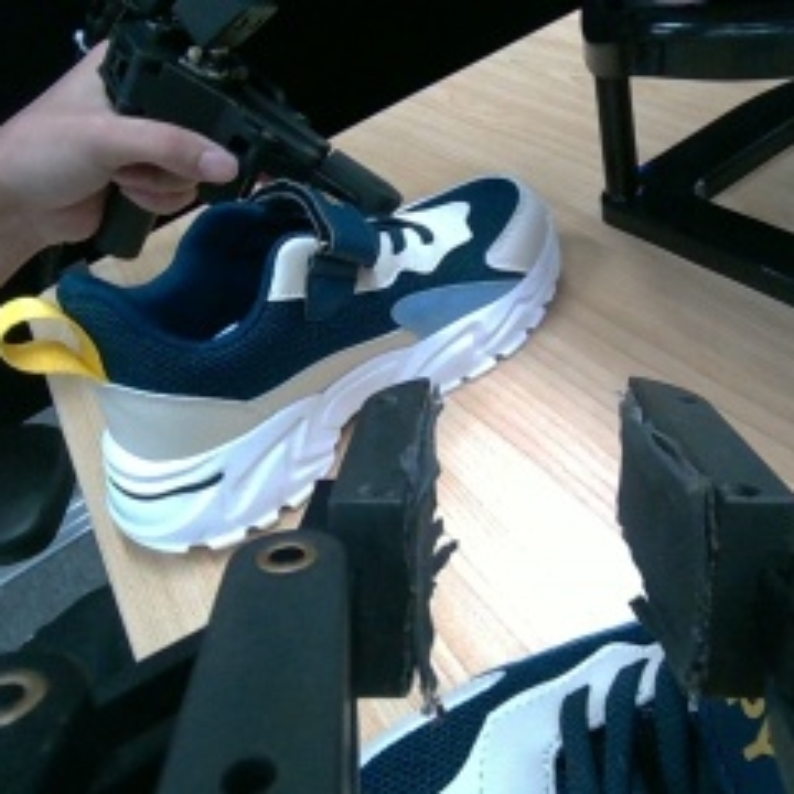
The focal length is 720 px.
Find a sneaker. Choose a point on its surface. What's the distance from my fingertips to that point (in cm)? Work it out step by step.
Where the fingertips would meet: pixel (525, 438), depth: about 11.2 cm
Sneaker: pixel (315, 306), depth: about 26.5 cm
Ahead = object depth - fingertip depth = 26.5 - 11.2 = 15.3 cm
Right of the fingertips: about -6.5 cm
Down from the fingertips: about -4.0 cm
Total distance = sqrt(ahead^2 + right^2 + down^2) = sqrt(15.3^2 + (-6.5)^2 + (-4.0)^2) = 17.1 cm
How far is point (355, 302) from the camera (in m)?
0.277
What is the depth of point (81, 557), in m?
1.188
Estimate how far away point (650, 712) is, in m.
0.132
